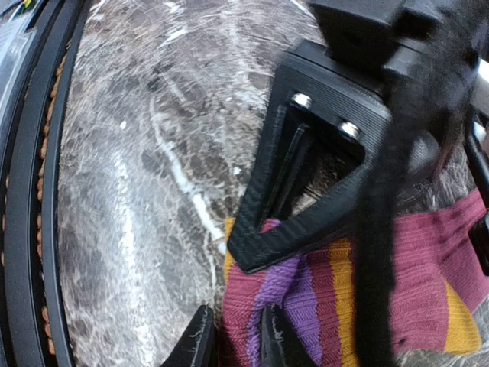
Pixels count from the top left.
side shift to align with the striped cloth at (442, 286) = Right by 10 cm
